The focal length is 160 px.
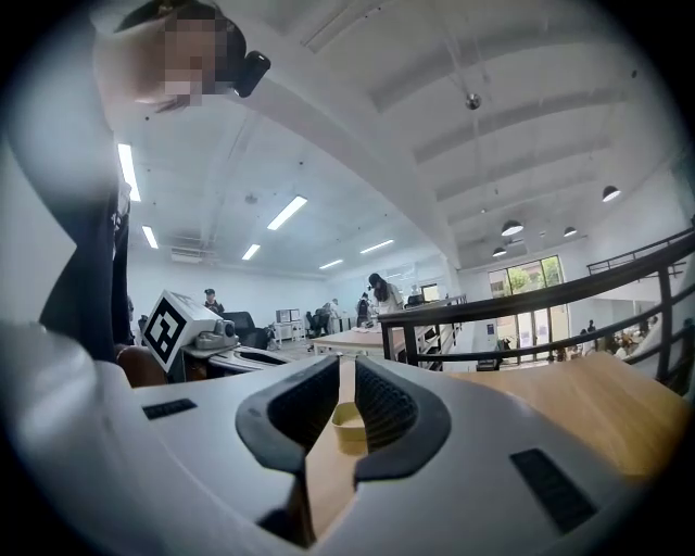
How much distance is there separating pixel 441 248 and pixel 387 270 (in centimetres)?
250.4

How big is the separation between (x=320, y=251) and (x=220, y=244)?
12.595ft

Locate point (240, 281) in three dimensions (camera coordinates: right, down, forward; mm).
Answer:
(-3740, 204, 5295)

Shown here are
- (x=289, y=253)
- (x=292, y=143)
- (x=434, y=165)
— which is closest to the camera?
(x=292, y=143)

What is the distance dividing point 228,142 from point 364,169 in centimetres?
225.6

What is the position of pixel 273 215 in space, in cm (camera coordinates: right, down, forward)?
(-190.3, -160.3, 399.3)

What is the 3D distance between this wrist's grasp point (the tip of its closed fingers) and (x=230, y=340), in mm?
162

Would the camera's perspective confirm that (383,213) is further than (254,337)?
Yes

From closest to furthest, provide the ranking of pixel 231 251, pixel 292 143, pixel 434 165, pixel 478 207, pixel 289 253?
pixel 292 143, pixel 434 165, pixel 478 207, pixel 231 251, pixel 289 253

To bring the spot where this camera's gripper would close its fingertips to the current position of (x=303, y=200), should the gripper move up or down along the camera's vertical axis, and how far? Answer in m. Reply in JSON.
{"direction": "up", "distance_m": 1.307}

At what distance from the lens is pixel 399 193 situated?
1701 mm

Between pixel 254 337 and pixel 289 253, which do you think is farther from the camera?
pixel 289 253

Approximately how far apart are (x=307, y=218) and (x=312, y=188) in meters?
1.202

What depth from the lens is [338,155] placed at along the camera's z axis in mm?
1103

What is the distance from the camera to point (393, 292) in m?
2.296

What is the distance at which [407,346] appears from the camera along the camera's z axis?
80.6cm

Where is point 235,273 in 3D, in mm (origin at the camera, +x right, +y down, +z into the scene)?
(-3926, -107, 5225)

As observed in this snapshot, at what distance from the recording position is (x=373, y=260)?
6270mm

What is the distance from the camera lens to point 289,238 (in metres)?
5.332

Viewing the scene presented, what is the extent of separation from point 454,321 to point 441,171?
3.821 metres

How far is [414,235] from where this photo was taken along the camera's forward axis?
5374mm

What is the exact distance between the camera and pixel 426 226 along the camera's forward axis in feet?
8.651

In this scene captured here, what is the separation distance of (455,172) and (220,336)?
458.7 cm

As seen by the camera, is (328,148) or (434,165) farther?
(434,165)

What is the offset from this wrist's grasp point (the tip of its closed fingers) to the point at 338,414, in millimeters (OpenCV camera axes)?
(-13, 344, 282)

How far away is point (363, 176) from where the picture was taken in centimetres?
135.9

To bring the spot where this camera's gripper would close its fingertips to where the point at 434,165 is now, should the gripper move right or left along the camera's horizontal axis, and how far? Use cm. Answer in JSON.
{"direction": "right", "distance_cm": 191.0}
